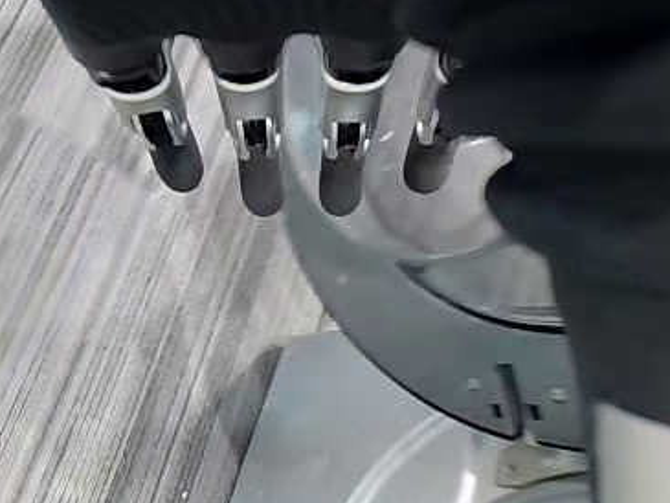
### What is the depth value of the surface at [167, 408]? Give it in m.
0.558

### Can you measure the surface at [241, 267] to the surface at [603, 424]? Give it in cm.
57.3

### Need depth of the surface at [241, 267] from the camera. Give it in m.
0.632

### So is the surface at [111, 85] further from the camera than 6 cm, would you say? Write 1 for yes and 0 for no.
1

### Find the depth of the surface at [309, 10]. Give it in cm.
8.1

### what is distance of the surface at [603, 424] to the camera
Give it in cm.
7.6

